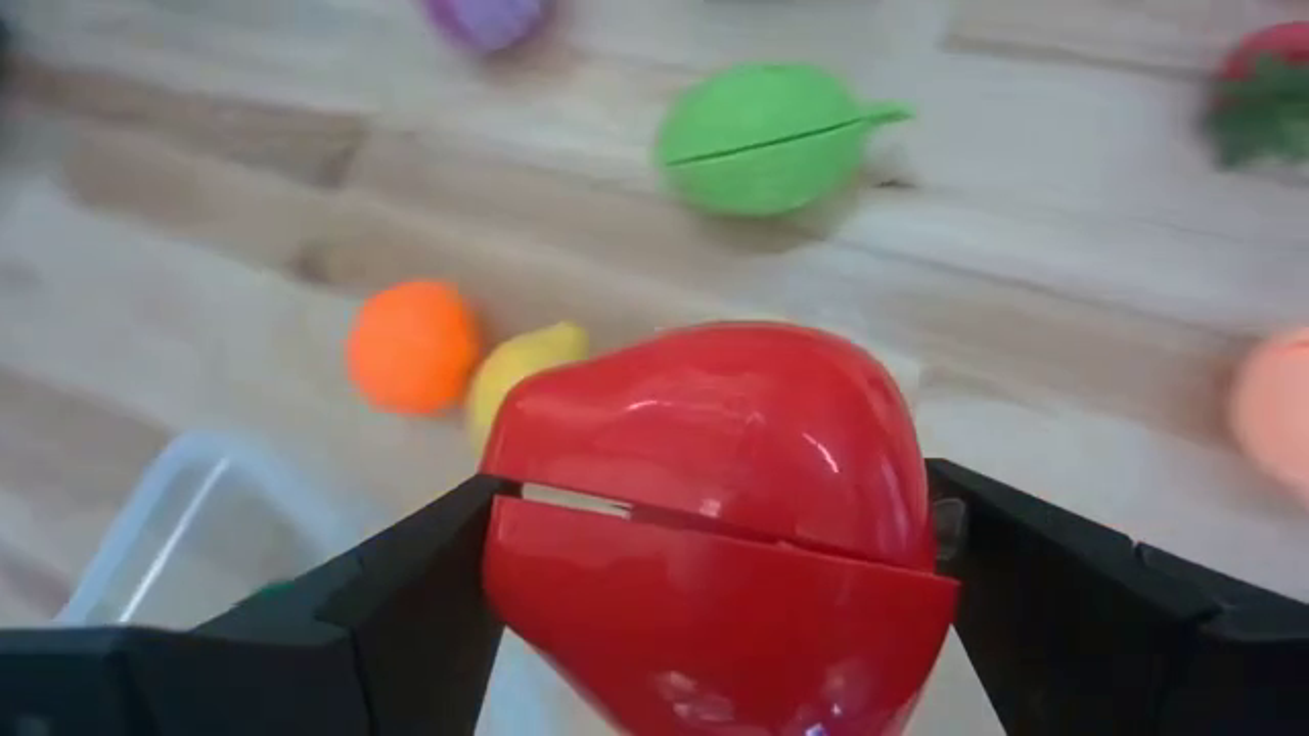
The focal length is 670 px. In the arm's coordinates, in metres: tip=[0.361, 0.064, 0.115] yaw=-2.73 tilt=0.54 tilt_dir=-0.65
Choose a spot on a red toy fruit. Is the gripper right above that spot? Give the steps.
Red toy fruit: at (712, 520)
Where the gripper would land: (721, 486)
Offset right in the image ≈ 0.005 m
Offset up in the image ≈ -0.002 m
Image right, in the arm's axes = (cos(yaw), sin(yaw)) = (cos(-2.73), sin(-2.73)) = (-0.916, -0.400)
Image up, in the arm's axes = (-sin(yaw), cos(yaw)) = (0.400, -0.916)
Move = offset right · image right + offset up · image up = 0.005 · (-0.916, -0.400) + (-0.002) · (0.400, -0.916) = (-0.005, 0.000) m
New position = tip + move = (0.361, 0.064) + (-0.005, 0.000) = (0.356, 0.064) m
Length of the move = √((-0.005)² + 0.000²) = 0.005 m
Lined up (within 0.02 m)? 0.005 < 0.02, so yes
